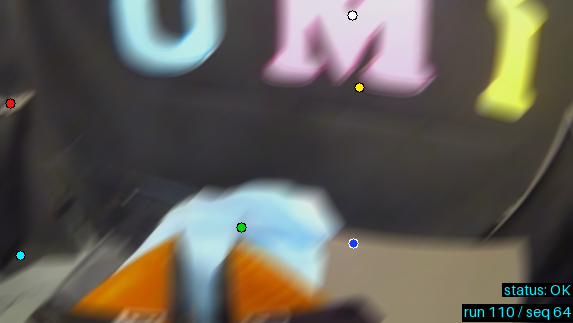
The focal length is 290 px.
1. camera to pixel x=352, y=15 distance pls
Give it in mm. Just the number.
506
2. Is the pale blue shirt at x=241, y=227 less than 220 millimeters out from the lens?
yes
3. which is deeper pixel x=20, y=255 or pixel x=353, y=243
pixel x=20, y=255
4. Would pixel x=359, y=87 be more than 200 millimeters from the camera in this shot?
yes
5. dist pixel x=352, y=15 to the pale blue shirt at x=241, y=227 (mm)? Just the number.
532
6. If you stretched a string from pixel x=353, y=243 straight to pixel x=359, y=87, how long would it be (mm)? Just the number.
375
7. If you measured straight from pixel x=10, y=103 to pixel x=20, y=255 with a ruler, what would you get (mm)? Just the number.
941
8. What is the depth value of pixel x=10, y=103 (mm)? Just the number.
646
